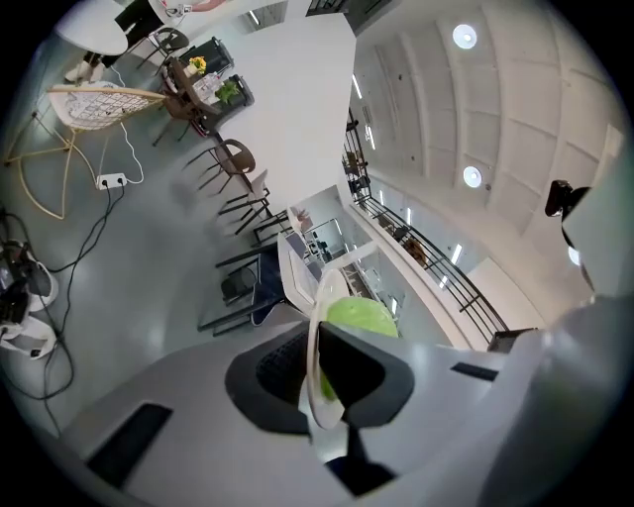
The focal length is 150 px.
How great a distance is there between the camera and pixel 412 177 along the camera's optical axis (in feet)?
18.034

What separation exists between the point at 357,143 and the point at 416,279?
5013 millimetres

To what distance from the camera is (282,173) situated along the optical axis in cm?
314.7

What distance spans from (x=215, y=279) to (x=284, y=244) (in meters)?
0.737

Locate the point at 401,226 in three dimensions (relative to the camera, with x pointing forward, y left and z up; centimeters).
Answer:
(457.7, -285.1, 79.1)

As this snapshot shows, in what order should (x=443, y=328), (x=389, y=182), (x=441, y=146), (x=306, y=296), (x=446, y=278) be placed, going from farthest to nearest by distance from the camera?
(x=389, y=182) > (x=441, y=146) > (x=446, y=278) > (x=443, y=328) > (x=306, y=296)

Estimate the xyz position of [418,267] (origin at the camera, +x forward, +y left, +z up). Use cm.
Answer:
(300.1, -231.8, -41.1)

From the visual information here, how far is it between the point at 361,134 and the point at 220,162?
7259 mm

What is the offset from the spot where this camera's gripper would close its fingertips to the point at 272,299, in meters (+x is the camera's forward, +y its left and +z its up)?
(0.719, 0.261, -0.237)

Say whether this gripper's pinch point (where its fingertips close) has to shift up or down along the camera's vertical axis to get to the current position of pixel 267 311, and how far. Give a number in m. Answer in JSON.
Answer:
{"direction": "down", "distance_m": 0.323}

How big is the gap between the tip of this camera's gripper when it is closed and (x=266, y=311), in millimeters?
870

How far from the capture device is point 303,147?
2860 mm

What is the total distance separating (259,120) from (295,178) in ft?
4.878

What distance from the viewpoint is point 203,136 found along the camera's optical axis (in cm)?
176.5

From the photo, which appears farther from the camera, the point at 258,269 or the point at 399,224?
the point at 399,224

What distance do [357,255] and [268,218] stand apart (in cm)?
257.1

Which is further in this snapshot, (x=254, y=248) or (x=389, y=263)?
(x=389, y=263)

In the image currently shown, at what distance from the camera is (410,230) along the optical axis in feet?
13.911

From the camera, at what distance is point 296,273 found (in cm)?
100.3

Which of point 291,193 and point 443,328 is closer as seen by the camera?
point 443,328

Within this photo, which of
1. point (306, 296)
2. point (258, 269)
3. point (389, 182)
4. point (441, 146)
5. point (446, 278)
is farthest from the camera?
point (389, 182)

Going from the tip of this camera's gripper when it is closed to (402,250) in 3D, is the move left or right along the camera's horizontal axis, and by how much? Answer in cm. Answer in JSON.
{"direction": "right", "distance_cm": 217.0}

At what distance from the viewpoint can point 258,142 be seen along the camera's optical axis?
8.283 feet

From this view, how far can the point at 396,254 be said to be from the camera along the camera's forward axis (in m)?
3.561

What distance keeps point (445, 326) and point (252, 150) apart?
5.100 m

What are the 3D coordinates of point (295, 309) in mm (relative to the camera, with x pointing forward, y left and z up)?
(769, 112, -322)

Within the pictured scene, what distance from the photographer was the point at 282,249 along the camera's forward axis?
1.056 metres
